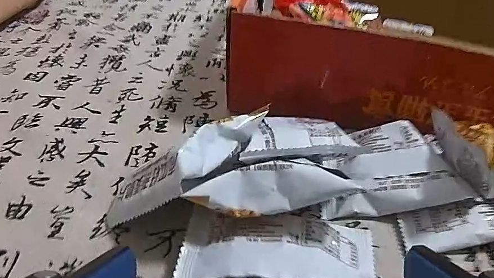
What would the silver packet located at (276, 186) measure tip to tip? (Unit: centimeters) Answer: 6.2 centimeters.
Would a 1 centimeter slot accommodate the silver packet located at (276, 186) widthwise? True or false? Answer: False.
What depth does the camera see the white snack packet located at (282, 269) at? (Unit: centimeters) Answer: 15.4 centimeters.
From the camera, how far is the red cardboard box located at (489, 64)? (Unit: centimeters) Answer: 22.6 centimeters.
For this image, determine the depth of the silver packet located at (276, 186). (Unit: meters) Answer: 0.168 meters.
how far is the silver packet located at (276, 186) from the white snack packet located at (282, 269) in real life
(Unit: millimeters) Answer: 33 millimeters.
